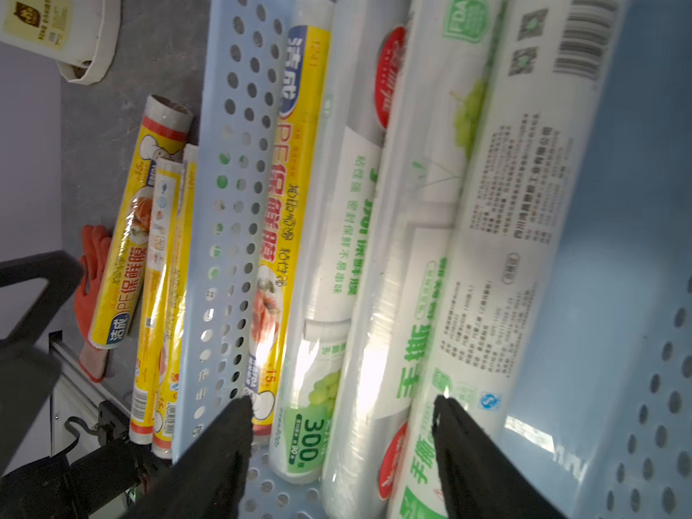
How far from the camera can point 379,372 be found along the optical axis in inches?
6.72

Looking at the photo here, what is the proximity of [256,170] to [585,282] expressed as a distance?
0.21m

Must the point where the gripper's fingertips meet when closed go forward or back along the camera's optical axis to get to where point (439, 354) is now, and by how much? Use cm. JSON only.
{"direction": "forward", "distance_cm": 6.0}

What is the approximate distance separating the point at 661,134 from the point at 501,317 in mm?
112

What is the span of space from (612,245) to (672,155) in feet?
0.14

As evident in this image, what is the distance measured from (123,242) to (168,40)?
8.33 inches

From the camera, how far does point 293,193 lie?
200 millimetres

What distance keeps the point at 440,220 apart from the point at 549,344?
0.09m

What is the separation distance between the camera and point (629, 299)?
0.15m

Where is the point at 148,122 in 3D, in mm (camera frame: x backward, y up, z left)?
(-269, 122, 188)

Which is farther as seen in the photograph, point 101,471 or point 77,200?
point 77,200

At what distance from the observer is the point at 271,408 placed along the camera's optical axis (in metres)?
0.23

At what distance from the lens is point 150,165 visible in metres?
0.28

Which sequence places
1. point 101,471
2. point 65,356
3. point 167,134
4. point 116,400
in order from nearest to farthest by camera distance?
point 167,134 < point 101,471 < point 116,400 < point 65,356

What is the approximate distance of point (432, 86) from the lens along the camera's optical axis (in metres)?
0.14

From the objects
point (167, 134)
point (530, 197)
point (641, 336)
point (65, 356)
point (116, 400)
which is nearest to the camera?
point (530, 197)

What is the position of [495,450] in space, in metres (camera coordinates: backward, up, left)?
(-0.072, -0.043, -0.036)

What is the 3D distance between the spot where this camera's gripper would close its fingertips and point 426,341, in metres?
0.08

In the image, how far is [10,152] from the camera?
422 millimetres

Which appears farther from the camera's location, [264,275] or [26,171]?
[26,171]

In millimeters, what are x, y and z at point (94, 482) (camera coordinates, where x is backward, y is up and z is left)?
(-354, -256, 310)

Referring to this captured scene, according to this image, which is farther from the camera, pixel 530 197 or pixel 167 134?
pixel 167 134

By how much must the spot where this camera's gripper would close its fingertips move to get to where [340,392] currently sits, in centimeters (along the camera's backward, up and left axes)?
(-9.4, -3.2, 0.2)

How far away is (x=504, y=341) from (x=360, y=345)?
0.08 metres

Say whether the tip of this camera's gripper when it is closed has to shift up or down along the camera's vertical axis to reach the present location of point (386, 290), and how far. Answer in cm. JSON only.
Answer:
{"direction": "up", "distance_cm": 3.3}

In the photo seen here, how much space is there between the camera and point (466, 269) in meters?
0.14

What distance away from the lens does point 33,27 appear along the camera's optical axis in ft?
1.02
